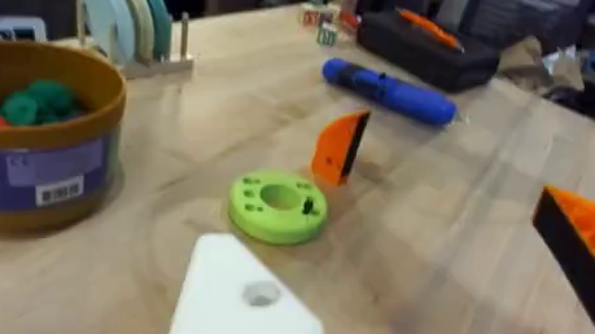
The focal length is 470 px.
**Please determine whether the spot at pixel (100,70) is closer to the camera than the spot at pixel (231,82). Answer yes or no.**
Yes.

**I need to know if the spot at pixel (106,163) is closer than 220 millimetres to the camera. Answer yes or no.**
No.

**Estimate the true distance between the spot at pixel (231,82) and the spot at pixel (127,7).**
About 159 millimetres.

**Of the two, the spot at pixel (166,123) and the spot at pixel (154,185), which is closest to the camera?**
The spot at pixel (154,185).

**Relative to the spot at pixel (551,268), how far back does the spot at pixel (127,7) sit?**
About 94 millimetres.

